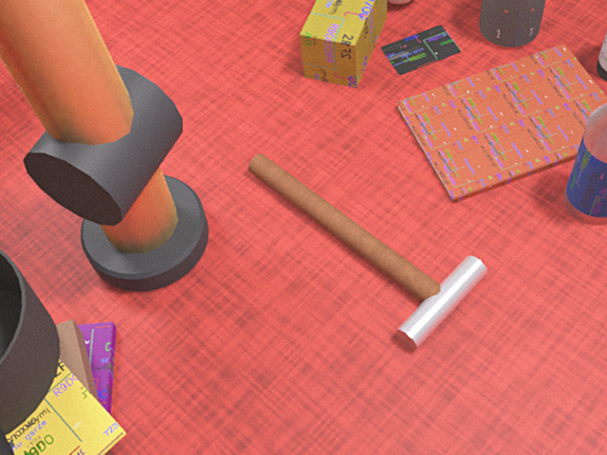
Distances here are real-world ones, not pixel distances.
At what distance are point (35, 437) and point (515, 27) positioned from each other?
0.693 metres

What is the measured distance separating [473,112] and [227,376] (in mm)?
413

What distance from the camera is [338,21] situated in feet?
3.111

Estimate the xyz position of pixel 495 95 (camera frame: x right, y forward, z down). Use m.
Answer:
(0.224, 0.949, -0.154)

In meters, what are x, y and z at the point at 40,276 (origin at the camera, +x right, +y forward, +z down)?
(-0.284, 0.879, 0.053)

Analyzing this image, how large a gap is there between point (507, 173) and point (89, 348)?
18.79 inches

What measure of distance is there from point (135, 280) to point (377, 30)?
17.18 inches

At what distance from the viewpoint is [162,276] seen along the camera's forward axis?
83.6cm

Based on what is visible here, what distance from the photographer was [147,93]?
28.74 inches

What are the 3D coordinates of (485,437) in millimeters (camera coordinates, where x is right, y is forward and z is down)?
(166, 744, 192)

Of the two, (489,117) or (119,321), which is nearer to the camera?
(119,321)

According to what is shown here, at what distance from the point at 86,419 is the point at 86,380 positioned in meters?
0.043

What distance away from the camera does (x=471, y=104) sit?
94.4cm

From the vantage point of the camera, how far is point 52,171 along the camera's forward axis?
2.340 feet

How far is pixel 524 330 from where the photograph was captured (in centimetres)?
79.8

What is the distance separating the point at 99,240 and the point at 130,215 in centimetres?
8.9

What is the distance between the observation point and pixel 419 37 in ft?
3.355

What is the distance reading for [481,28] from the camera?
3.304ft

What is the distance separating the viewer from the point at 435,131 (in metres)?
0.927
